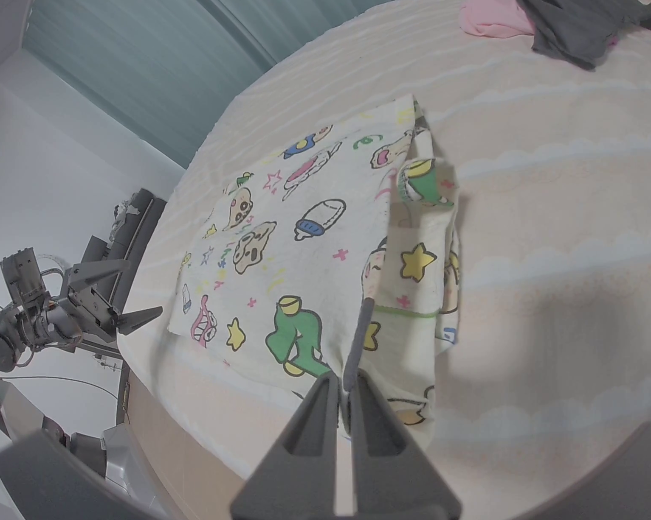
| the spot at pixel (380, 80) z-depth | 241 millimeters. |
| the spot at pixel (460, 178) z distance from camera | 128 millimeters. |
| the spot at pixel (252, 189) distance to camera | 215 millimeters. |
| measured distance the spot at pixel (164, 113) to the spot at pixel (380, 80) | 2110 millimeters. |
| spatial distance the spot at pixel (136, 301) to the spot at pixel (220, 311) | 588 millimeters. |
